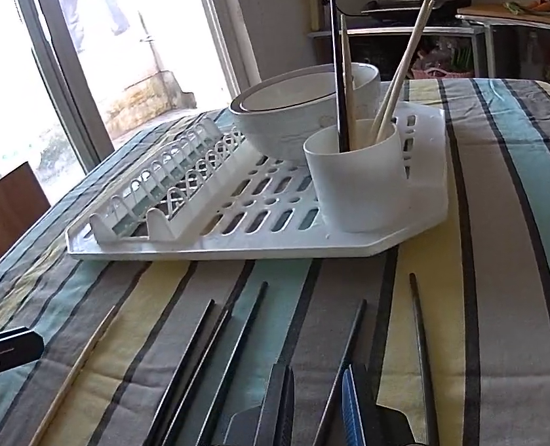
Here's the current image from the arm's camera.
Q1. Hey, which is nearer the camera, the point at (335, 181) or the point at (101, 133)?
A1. The point at (335, 181)

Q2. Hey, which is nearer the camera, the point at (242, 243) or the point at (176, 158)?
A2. The point at (242, 243)

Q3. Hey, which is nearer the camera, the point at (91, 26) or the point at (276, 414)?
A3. The point at (276, 414)

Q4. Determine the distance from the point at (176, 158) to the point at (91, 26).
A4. About 223.9 cm

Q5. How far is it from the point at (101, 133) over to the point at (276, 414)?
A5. About 135.6 cm

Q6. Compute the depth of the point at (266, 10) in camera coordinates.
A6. About 140.5 cm

